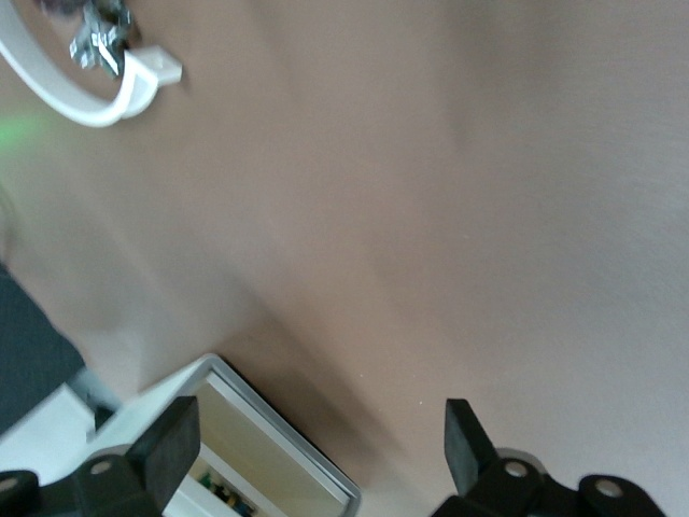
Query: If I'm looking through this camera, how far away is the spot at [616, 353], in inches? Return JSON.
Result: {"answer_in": 9.9}
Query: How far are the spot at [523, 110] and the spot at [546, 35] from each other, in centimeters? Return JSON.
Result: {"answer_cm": 3.2}
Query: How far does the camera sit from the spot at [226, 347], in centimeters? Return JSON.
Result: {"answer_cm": 47.9}
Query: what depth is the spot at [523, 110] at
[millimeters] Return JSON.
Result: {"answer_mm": 198}
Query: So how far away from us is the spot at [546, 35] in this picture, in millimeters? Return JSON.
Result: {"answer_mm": 177}
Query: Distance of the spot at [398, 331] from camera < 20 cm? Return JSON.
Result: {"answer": false}
